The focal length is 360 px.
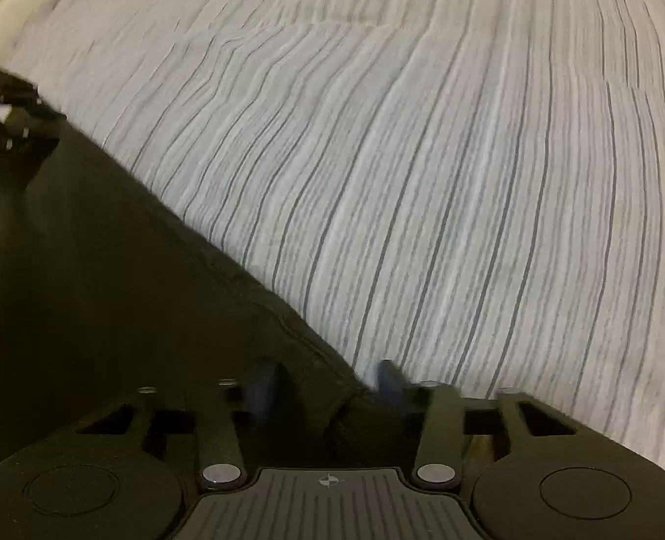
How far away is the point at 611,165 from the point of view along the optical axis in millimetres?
142

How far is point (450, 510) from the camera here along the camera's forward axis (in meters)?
0.048

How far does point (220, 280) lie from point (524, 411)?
12.3 cm

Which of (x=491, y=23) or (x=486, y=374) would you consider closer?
(x=486, y=374)

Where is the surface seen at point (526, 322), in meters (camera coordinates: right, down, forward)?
(0.078, 0.020, 0.133)

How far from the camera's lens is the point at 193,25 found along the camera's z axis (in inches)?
10.92

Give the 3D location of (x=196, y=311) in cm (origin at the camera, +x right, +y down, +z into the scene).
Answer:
(-5.6, 1.7, 14.6)

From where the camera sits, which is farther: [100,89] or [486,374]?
[100,89]

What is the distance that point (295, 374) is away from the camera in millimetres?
128

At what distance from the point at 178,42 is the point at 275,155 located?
203 mm

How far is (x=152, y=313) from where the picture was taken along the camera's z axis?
0.495 ft

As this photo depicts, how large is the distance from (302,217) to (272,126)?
0.066 m

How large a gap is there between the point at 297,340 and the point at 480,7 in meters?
0.253

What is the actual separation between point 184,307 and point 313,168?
0.091 metres

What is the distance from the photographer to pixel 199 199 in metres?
0.193

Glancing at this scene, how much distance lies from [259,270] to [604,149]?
0.610 feet

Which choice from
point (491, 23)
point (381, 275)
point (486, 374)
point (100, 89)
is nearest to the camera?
point (486, 374)

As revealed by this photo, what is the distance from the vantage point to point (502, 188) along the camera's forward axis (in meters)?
0.153

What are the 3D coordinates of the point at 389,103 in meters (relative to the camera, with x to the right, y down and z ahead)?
(0.031, -0.090, 0.184)

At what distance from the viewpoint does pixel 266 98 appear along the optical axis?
0.209m

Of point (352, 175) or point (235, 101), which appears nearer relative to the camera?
point (352, 175)

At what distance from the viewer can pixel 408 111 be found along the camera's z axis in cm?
17.9

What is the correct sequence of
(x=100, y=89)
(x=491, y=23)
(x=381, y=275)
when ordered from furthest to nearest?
(x=100, y=89), (x=491, y=23), (x=381, y=275)
